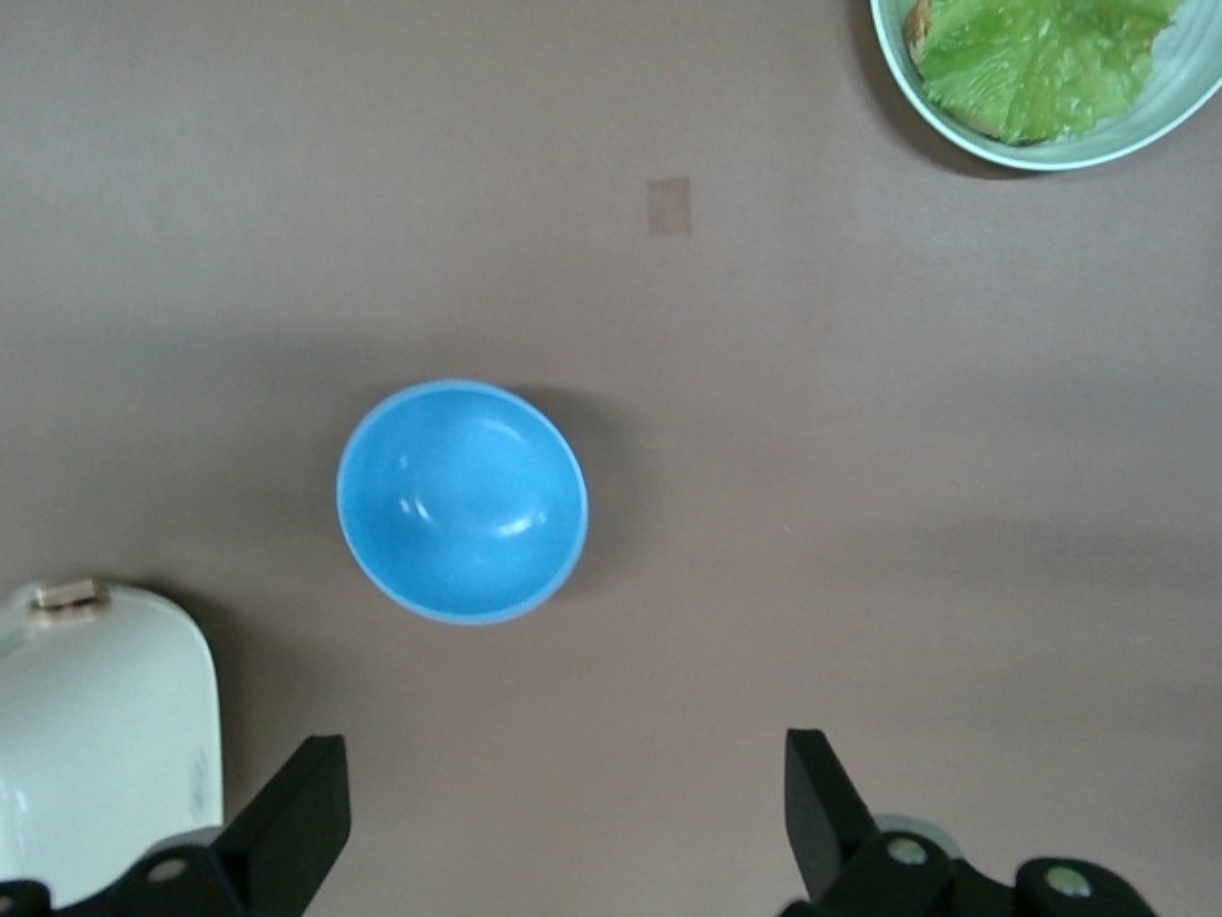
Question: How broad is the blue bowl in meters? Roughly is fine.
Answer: 0.13

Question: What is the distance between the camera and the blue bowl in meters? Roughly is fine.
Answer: 0.45

